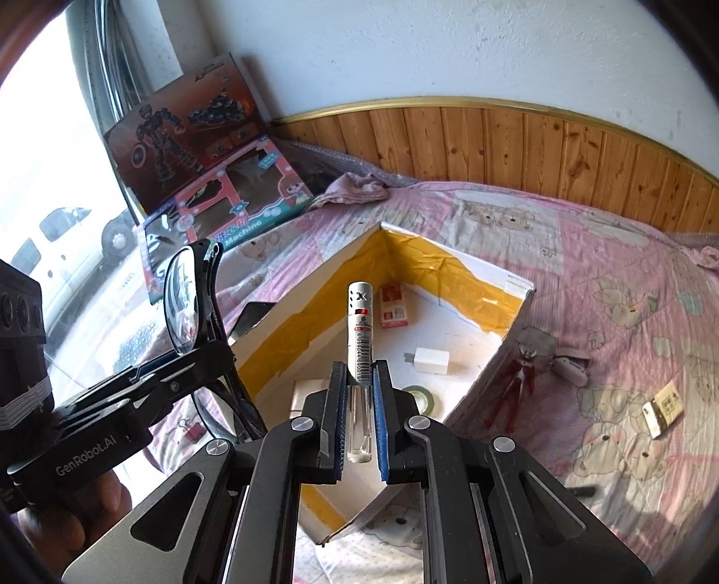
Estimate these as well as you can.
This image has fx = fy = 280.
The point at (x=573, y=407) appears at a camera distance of 24.5cm.
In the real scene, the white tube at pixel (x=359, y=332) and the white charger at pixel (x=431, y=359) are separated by 22.7cm, point to point.
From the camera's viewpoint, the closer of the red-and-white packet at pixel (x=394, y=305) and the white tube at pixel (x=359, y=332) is the white tube.
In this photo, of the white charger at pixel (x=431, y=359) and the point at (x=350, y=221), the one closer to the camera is the white charger at pixel (x=431, y=359).
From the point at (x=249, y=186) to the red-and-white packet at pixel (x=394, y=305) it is 50.2cm.
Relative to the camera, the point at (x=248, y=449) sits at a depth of 6.8cm.
